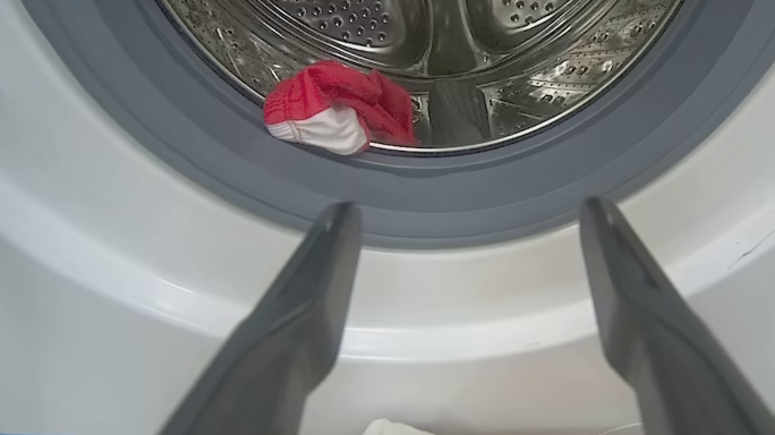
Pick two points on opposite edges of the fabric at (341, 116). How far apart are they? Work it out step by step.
Physical size ≈ 5.3 cm
Opposite edges: (333, 152), (352, 69)
Size in pixels = √((352 − 333)² + (152 − 69)²) = 85 px
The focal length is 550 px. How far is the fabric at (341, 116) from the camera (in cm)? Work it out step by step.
Distance = focal length × physical size / size in pixels = 550 × 5.3 / 85 = 34.3 cm
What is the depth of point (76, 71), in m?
0.23
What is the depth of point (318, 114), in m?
0.32
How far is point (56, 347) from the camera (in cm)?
31.5
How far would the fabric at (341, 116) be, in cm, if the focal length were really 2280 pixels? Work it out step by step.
Distance = focal length × physical size / size in pixels = 2280 × 5.3 / 85 = 142.2 cm
